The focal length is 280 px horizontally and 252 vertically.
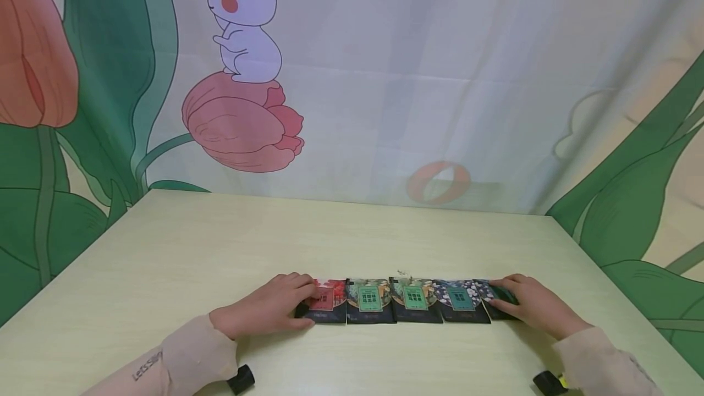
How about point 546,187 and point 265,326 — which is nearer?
point 265,326

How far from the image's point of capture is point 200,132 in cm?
58.2

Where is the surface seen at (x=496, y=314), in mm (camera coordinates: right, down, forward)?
(240, 214, 473)

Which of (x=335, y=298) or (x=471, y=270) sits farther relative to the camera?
(x=471, y=270)

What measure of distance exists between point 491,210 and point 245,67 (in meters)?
0.652

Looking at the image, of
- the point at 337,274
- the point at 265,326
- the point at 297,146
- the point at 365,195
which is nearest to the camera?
the point at 265,326

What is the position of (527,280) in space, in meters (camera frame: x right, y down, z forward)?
(0.291, 0.149, 0.470)

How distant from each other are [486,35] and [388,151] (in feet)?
0.894

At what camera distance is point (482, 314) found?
1.541ft

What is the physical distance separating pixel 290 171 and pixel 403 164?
254 millimetres

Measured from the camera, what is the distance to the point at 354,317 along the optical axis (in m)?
0.444

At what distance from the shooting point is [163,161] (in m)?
0.634

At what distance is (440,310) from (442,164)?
1.095ft

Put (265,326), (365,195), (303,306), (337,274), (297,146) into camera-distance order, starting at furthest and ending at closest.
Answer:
1. (365,195)
2. (297,146)
3. (337,274)
4. (303,306)
5. (265,326)

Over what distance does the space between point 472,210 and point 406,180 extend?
0.697 feet

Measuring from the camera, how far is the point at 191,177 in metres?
0.659

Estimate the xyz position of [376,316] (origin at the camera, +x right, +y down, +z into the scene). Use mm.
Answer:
(38, 206, 449)

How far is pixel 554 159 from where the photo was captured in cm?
62.2

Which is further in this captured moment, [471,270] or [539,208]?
[539,208]

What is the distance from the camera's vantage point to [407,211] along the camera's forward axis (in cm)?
69.3

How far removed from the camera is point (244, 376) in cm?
34.7

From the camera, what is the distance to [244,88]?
52.1 cm

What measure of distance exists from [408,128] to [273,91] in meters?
0.268
